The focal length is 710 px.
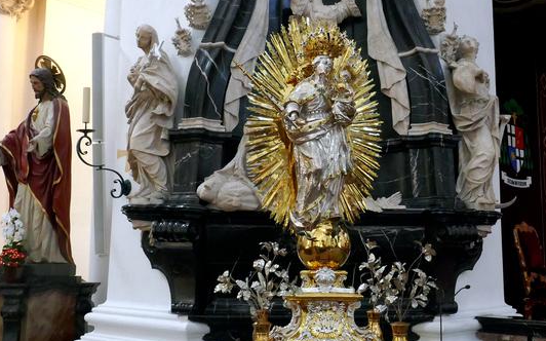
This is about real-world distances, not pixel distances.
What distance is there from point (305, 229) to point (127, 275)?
1664 millimetres

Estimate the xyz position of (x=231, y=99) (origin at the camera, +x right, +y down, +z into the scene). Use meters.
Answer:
(-0.27, -0.47, 4.71)

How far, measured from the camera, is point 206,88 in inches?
181

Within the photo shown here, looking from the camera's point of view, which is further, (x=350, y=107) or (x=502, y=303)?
(x=502, y=303)

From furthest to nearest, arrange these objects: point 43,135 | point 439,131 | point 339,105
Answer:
point 43,135, point 439,131, point 339,105

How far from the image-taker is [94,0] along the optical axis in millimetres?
10306

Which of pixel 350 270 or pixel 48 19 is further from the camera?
pixel 48 19

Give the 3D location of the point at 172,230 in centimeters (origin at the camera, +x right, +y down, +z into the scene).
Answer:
(-61, 37, 439)

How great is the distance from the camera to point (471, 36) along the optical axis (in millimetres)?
4962

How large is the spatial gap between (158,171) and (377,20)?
5.88 ft

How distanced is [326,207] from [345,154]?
0.31 m

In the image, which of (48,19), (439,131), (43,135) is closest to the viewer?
(439,131)

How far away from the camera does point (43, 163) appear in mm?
6212

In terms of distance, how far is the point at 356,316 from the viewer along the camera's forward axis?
4.43 meters

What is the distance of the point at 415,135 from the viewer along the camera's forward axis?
4548 mm

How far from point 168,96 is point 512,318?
8.75 feet

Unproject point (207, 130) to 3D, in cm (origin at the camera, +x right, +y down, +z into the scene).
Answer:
(-41, -25, 455)

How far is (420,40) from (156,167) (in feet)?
6.34

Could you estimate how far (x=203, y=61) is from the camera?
15.2ft

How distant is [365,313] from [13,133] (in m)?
3.66

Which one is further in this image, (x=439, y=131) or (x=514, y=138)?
(x=514, y=138)

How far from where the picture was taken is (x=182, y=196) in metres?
4.50

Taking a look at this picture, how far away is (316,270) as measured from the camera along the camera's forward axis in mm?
3548
